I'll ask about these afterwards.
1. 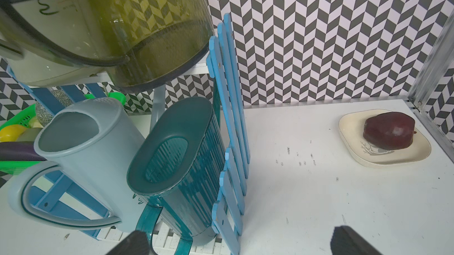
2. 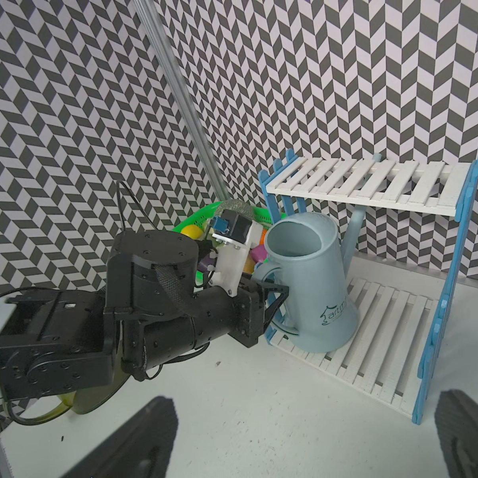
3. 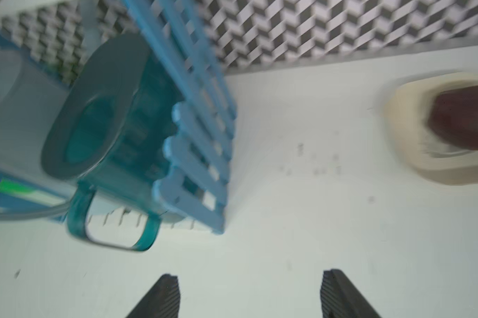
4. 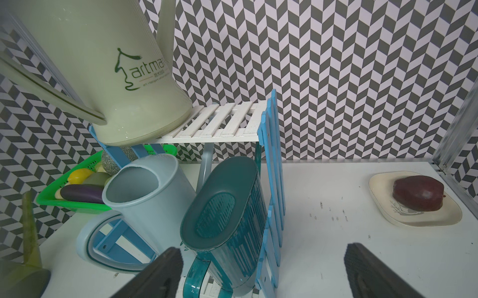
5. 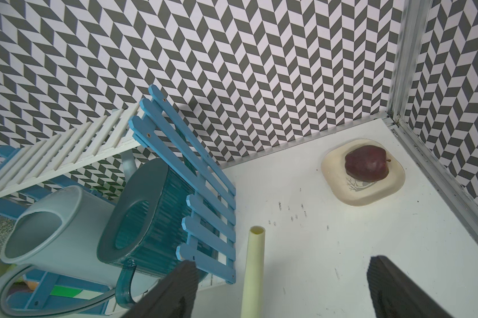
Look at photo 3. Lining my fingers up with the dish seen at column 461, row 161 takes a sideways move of 297 mm to the right.
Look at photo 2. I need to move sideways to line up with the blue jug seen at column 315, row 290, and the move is 48 mm to the right.
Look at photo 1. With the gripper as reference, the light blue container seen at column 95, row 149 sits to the left.
